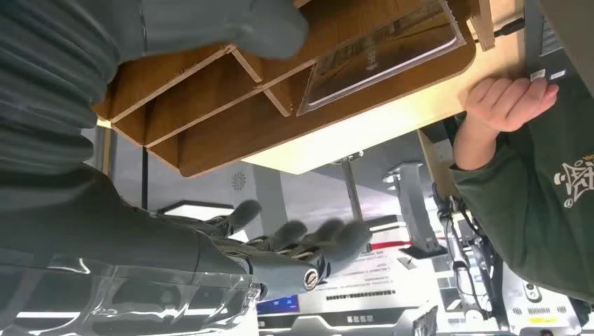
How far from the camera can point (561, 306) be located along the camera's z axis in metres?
1.213

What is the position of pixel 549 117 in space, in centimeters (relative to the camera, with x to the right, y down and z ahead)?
(47.0, -10.1, 55.3)

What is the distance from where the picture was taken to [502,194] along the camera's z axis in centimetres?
57.5

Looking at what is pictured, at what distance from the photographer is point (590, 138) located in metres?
0.517

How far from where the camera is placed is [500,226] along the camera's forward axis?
0.599 m

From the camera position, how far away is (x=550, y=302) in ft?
4.026

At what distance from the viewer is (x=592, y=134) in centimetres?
51.5

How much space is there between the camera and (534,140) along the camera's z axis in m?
0.568

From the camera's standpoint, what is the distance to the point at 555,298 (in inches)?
48.16

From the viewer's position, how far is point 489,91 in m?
0.366

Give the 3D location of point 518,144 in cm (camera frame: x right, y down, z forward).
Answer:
(44.7, -5.5, 59.9)
